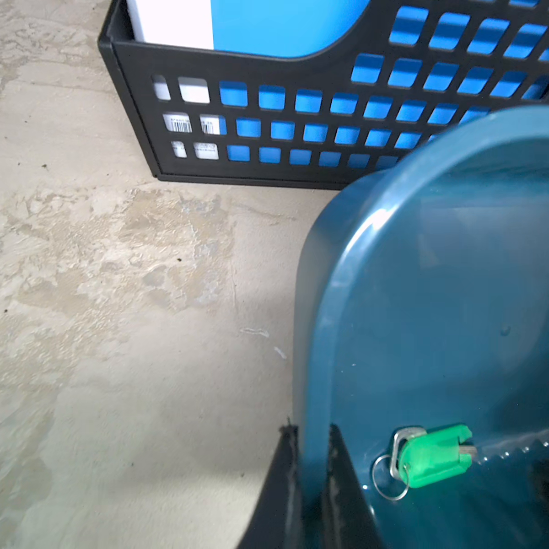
The physical width of the green-tagged key comes out to 2.4 cm.
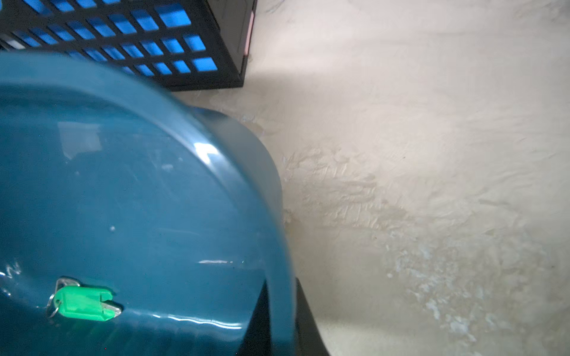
The physical width of the green plastic tag comes out to 2.2 cm.
